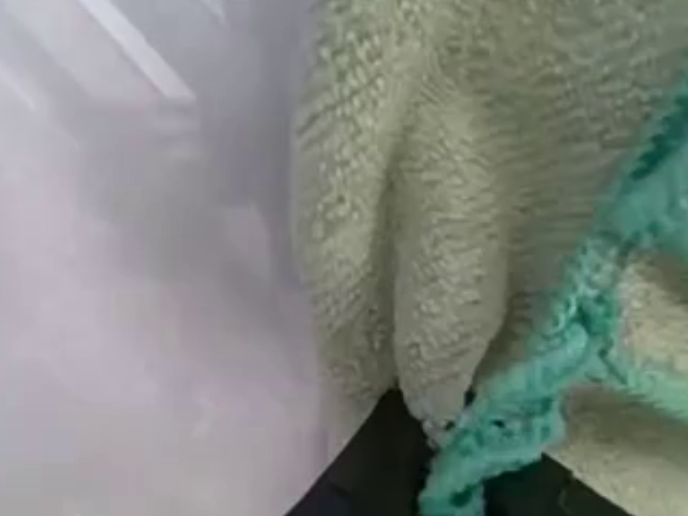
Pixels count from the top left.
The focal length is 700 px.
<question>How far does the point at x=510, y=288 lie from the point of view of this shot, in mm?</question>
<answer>109</answer>
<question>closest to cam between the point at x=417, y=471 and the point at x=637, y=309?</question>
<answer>point at x=417, y=471</answer>
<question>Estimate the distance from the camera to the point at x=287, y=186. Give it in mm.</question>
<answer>124</answer>
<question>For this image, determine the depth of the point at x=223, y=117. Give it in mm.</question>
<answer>122</answer>
